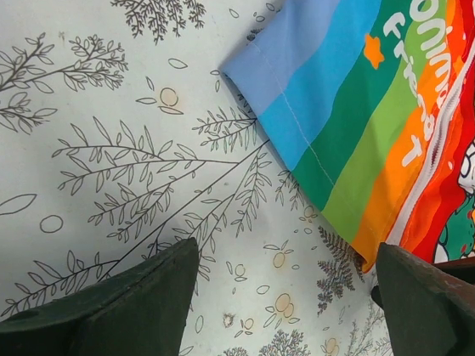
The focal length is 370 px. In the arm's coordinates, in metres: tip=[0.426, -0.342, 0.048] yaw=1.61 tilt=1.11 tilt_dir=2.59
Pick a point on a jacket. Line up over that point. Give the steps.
Jacket: at (356, 110)
Going straight down, the gripper lands at: (236, 245)
Error right in the picture ≈ 0.089 m
Error up in the picture ≈ 0.077 m
Picture right, in the arm's axes = (cos(yaw), sin(yaw)) = (cos(1.61), sin(1.61)) = (-0.039, 0.999)
Picture up, in the arm's axes = (-sin(yaw), cos(yaw)) = (-0.999, -0.039)
Move = error right · picture right + error up · picture up = 0.089 · (-0.039, 0.999) + 0.077 · (-0.999, -0.039) = (-0.080, 0.086) m
Goal = tip + move = (0.426, -0.342) + (-0.080, 0.086) = (0.346, -0.256) m
Distance to move = √((-0.080)² + 0.086²) = 0.117 m
Lined up before moving (within 0.02 m)? 0.117 ≥ 0.02, so no
